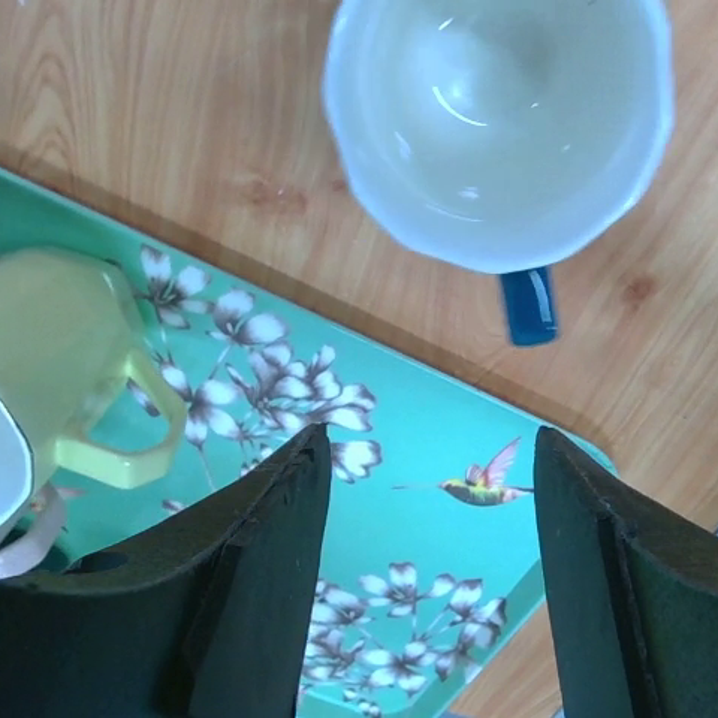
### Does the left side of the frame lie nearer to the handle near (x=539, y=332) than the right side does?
no

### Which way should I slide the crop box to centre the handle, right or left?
right

